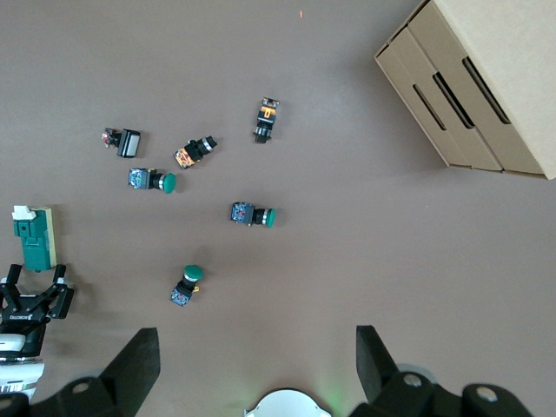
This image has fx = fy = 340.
### Estimate depth: the switch at (35, 239). Report lengths in inches. Return JSON.
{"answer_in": 25.0}

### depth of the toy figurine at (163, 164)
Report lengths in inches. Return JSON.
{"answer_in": null}

